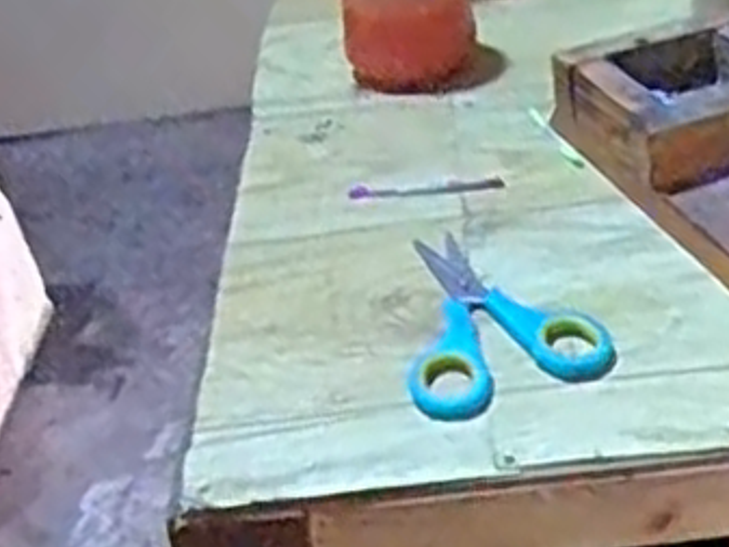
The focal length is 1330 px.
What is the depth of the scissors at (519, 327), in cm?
53.7
